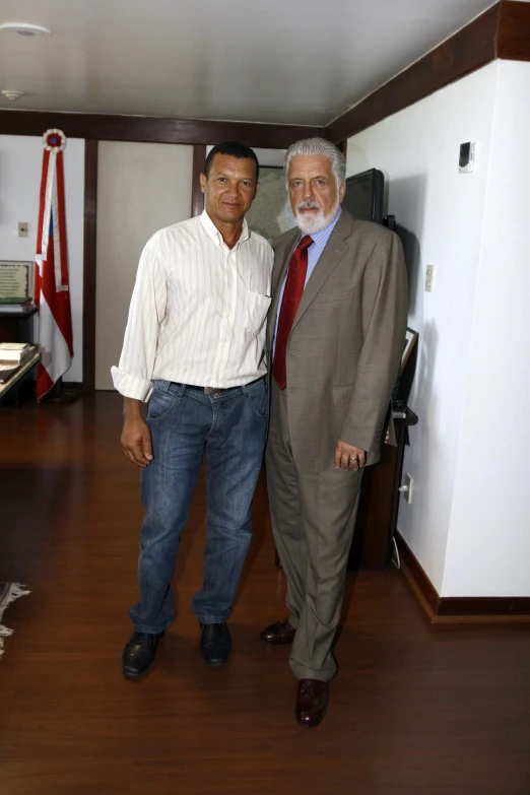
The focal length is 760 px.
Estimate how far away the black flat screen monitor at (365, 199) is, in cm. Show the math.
Edges: (371, 168), (371, 221)
Actual size ≈ 23.7 cm
Size in pixels = 221 − 168 = 53 px
Distance from the camera = focal length × actual size ÷ size in pixels = 760 × 23.7 ÷ 53 = 339.8 cm
